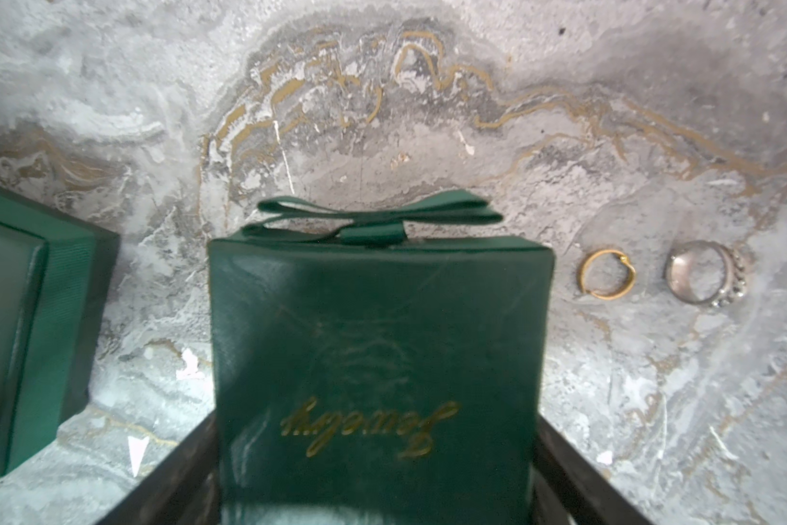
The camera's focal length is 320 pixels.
tool tip to the green lift-off lid box at [25, 262], in tool frame
Tell me briefly.
Roughly 113 millimetres left, 36 millimetres up and 25 millimetres forward.

